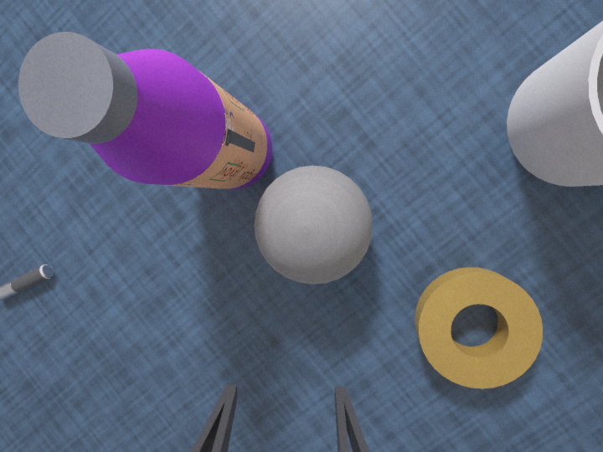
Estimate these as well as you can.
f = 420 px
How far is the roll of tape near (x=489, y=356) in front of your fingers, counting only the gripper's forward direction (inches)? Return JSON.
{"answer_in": 4.2}
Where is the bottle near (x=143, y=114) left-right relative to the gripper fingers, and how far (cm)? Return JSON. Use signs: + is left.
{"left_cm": 4.9}
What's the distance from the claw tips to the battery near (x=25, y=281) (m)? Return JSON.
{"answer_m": 0.258}
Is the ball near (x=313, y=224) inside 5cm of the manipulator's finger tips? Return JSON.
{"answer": false}
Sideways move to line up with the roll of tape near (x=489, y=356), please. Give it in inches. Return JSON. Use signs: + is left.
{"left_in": -4.4}
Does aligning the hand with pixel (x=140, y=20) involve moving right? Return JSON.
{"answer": false}
